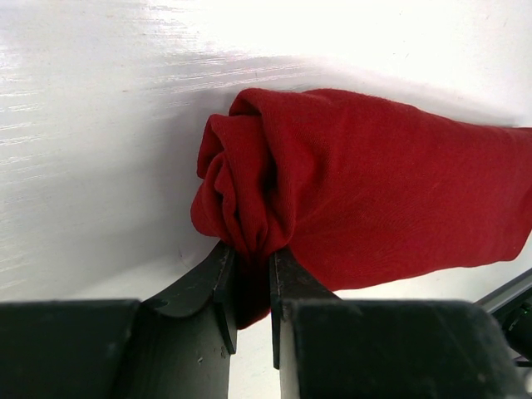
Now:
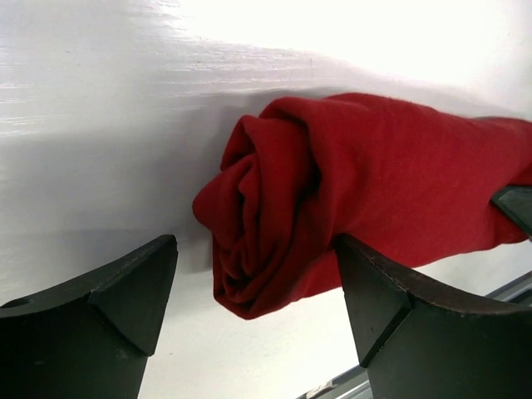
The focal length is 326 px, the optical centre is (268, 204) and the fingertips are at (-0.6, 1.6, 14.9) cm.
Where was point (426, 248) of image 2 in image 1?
[413, 253]
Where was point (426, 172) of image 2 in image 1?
[397, 170]
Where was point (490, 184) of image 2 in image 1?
[481, 188]
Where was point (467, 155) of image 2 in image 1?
[447, 155]
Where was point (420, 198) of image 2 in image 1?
[392, 197]
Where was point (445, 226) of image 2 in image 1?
[430, 233]
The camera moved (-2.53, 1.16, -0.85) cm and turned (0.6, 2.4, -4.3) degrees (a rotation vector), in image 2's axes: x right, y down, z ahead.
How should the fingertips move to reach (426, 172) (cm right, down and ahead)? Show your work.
Match in image 1: (397, 170)
Lens distortion: small
Corrected for the turn = (397, 170) rotated by (-0.6, -2.4, 4.3) degrees = (383, 183)
Disparity in x = 383 - 426 = -43 px
Pixels from centre = 383 - 268 = 115 px
Depth = (focal length * move right - pixels from centre * move ahead) / disparity = (326 * (-2.53) - 115 * (-0.85)) / (-43) = (-824.78 - (-97.75)) / (-43) = -727.03 / (-43) = 16.9 cm
Right of the camera = (x - centre x) * depth / focal length = (426 - 268) * 16.9 / 326 = 8.2 cm
Down from the camera = (y - centre y) * depth / focal length = (172 - 204) * 16.9 / 326 = -1.7 cm
Offset = (right, down, depth) - fingertips = (8.2, -1.7, 16.9) - (-0.6, 1.6, 14.9) = (8.8, -3.3, 2.0) cm
Would the fingertips close on that exact spot? no
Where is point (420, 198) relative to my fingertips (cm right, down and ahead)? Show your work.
Match in image 1: (392, 197)
Lens distortion: small
Corrected for the turn = (392, 197) rotated by (-0.6, -2.4, 4.3) degrees = (377, 209)
Disparity in x = 377 - 420 = -43 px
Pixels from centre = 377 - 268 = 109 px
Depth = (focal length * move right - pixels from centre * move ahead) / disparity = (326 * (-2.53) - 109 * (-0.85)) / (-43) = (-824.78 - (-92.65)) / (-43) = -732.13 / (-43) = 17.0 cm
Right of the camera = (x - centre x) * depth / focal length = (420 - 268) * 17.0 / 326 = 7.9 cm
Down from the camera = (y - centre y) * depth / focal length = (198 - 204) * 17.0 / 326 = -0.3 cm
Offset = (right, down, depth) - fingertips = (7.9, -0.3, 17.0) - (-0.6, 1.6, 14.9) = (8.5, -1.9, 2.1) cm
Would the fingertips close on that exact spot? no
